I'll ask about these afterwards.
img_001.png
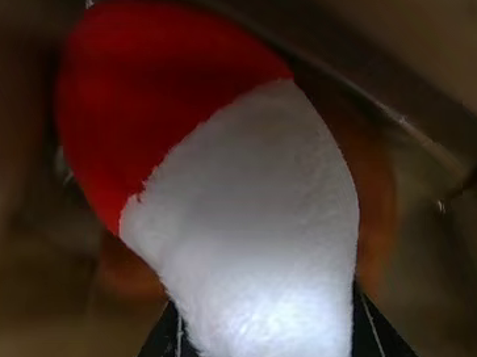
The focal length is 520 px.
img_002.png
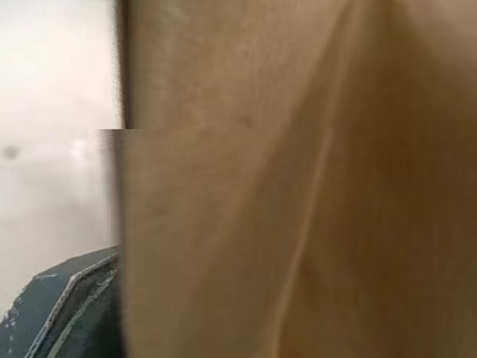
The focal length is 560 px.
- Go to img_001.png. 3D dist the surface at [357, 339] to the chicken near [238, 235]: 2.1 cm
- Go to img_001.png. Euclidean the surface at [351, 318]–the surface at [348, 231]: 1.3 cm
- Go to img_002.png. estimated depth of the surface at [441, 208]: 6.6 cm
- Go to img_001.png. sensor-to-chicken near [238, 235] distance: 7.1 cm
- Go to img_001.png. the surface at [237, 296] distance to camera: 6.8 cm
